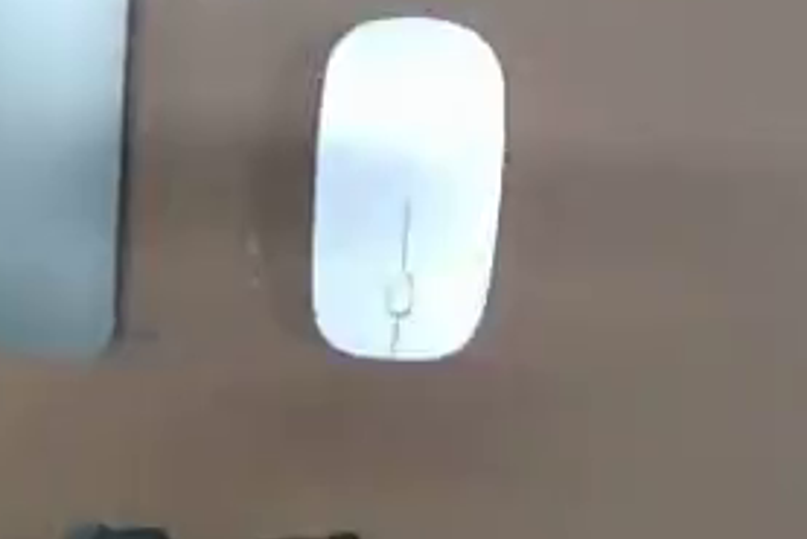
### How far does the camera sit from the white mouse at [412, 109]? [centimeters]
Looks like 35.4 cm.

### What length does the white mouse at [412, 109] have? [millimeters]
Around 111 mm long.

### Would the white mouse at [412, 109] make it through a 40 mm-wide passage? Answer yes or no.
No.

